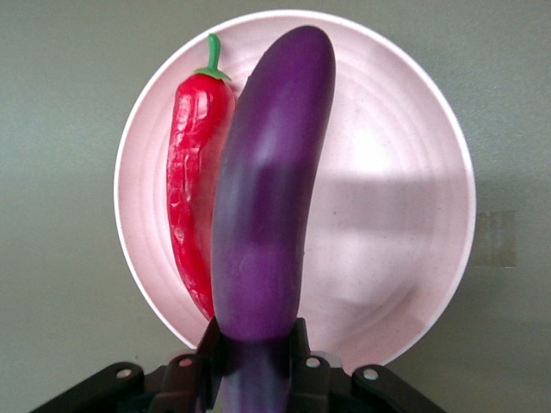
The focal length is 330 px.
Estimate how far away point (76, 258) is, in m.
0.254
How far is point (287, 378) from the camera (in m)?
0.139
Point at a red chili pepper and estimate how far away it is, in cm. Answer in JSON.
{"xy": [205, 99], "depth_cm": 17.3}
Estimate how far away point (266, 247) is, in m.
0.120
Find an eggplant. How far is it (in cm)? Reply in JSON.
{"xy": [274, 142], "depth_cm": 11.2}
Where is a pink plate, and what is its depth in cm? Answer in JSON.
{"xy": [391, 224], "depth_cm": 17.7}
